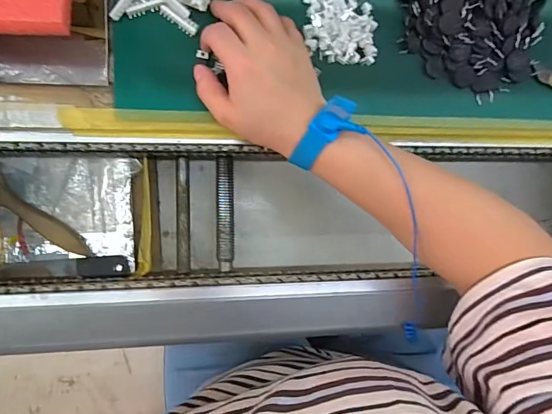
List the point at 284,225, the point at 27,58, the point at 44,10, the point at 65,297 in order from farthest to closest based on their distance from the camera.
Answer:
the point at 284,225
the point at 27,58
the point at 65,297
the point at 44,10

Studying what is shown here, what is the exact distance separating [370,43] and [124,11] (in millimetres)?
219

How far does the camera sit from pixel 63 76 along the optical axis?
0.38 metres

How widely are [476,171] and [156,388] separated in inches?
21.71

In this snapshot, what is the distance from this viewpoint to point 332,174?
32.0cm

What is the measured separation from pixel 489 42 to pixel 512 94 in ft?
0.19

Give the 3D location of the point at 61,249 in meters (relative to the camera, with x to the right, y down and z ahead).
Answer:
(-0.222, 0.044, 0.385)

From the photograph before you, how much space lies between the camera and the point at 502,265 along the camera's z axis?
316 millimetres

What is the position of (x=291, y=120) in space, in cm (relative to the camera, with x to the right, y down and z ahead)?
(1.1, -6.7, 30.6)

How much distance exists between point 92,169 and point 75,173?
0.02 m

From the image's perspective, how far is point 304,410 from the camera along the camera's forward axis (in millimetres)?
254

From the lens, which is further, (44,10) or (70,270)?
(70,270)

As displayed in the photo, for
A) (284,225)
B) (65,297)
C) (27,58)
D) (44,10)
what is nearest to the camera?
(44,10)

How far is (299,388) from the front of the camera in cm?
27.7

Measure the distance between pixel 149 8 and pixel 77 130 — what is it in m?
0.12

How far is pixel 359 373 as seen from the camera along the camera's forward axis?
0.29m

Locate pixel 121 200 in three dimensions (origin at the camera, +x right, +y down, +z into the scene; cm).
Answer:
(-16.5, -0.8, 40.2)

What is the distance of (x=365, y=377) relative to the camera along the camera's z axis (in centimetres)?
27.9

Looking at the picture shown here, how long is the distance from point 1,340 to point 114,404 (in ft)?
0.85

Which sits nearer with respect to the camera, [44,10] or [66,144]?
[44,10]

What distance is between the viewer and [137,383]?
21.30 inches

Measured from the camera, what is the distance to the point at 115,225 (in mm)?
400

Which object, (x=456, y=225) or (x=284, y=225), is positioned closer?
(x=456, y=225)
